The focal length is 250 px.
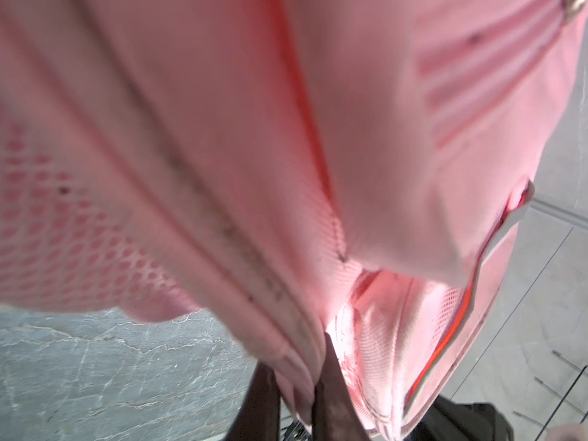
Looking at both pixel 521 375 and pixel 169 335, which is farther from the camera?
pixel 521 375

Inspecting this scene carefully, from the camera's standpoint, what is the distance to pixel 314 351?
0.075 meters

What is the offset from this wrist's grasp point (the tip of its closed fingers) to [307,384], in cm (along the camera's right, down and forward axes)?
(0.3, -0.4, -2.4)

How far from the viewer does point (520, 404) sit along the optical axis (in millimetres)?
621

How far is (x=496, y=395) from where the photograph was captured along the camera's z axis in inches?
25.56

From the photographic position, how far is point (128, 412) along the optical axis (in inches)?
8.09

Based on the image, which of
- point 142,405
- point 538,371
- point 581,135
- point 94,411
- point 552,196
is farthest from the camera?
point 552,196

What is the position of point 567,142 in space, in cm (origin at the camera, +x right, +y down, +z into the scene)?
(60.2, -16.0, 52.2)

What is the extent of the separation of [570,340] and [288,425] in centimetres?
91.0

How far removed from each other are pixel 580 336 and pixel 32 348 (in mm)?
989

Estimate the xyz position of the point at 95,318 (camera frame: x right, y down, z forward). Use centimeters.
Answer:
(-11.8, 5.4, 15.1)

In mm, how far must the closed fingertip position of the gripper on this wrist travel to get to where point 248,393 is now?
36

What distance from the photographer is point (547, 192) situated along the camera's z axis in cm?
68.4

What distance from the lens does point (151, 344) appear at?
186mm

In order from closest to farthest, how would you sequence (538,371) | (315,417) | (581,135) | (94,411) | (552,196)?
(315,417) → (94,411) → (581,135) → (538,371) → (552,196)

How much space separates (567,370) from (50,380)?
955mm

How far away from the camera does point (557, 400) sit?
1.938ft

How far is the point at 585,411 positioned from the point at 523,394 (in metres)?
0.102

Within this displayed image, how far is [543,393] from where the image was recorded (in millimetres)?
606

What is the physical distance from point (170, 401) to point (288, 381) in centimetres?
22.0

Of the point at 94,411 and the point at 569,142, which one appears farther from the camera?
the point at 569,142

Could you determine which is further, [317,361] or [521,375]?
[521,375]

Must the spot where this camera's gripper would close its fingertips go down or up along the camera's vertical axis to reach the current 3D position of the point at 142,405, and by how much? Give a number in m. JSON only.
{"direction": "down", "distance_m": 0.095}

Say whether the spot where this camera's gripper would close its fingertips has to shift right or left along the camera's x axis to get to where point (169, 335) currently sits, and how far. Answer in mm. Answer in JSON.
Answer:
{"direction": "left", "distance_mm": 95}

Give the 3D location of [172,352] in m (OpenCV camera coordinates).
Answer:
(-0.097, 0.098, 0.203)

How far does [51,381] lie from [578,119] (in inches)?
32.46

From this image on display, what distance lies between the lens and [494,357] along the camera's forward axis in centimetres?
67.5
